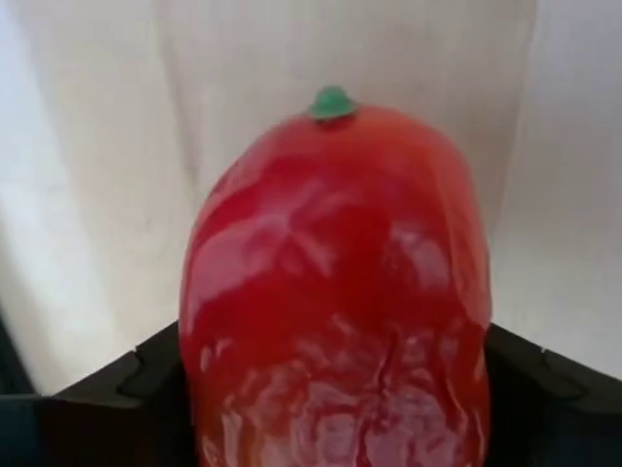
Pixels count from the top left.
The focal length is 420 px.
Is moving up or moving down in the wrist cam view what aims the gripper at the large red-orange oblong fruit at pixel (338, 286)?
Up, as the camera sees it.

